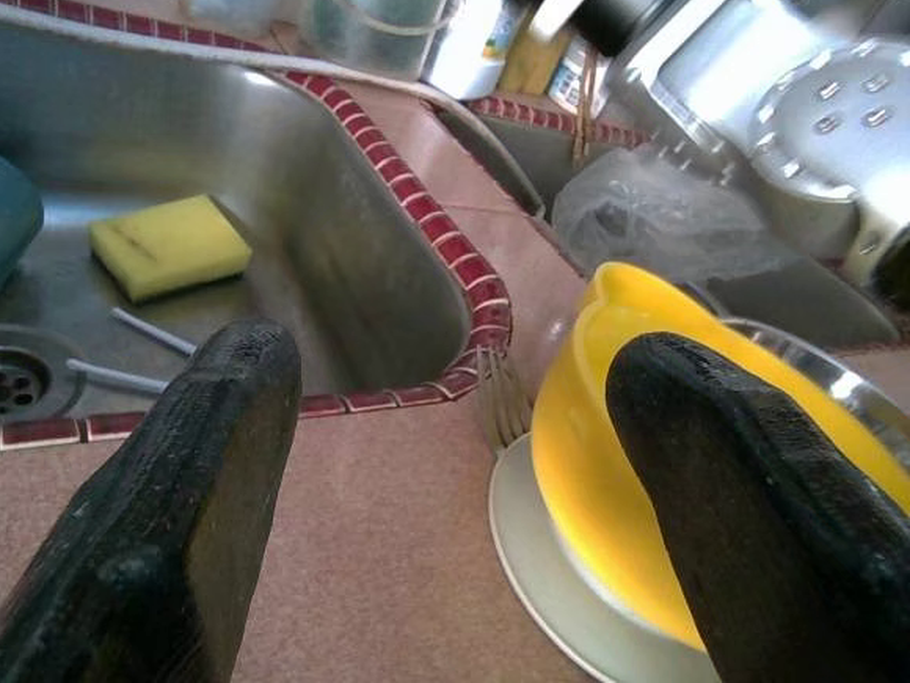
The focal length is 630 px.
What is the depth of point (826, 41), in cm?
19.5
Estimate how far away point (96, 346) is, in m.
0.39
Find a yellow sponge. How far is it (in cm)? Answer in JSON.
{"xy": [159, 250], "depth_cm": 43.4}
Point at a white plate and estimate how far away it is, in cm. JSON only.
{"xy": [612, 647], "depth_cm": 16.6}
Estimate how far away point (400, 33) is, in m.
0.44
